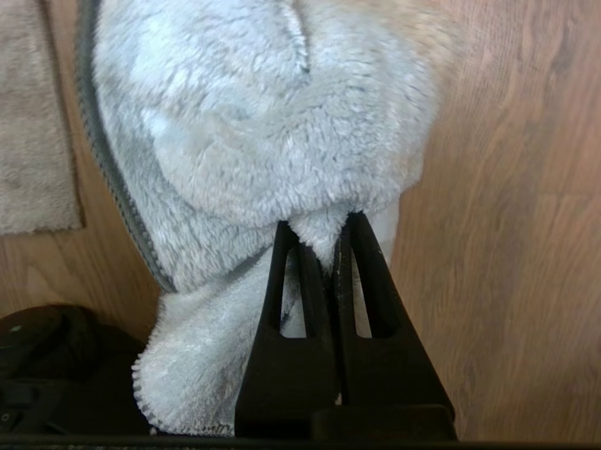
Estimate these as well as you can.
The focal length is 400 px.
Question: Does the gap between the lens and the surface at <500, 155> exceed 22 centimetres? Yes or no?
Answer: yes

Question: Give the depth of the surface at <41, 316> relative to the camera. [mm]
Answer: 458 millimetres

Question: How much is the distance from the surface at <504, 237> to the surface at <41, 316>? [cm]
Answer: 55.8 centimetres

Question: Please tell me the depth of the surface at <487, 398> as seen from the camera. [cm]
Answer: 59.9 centimetres

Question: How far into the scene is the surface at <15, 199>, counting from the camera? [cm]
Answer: 42.9 centimetres

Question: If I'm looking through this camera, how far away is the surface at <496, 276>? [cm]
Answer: 51.6 centimetres

